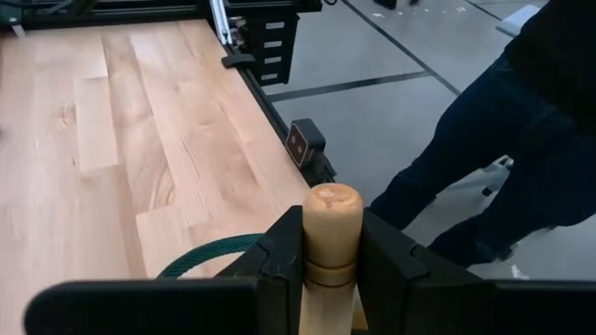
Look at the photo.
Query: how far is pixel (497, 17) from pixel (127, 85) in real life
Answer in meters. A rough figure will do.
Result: Roughly 4.3 m.
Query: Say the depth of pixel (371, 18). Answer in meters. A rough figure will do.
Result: Roughly 2.9 m.
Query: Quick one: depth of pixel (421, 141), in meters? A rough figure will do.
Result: Roughly 1.8 m.
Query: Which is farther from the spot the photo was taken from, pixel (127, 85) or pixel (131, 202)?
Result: Pixel (127, 85).
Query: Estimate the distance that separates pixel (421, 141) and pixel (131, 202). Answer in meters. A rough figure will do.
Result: Roughly 1.7 m.
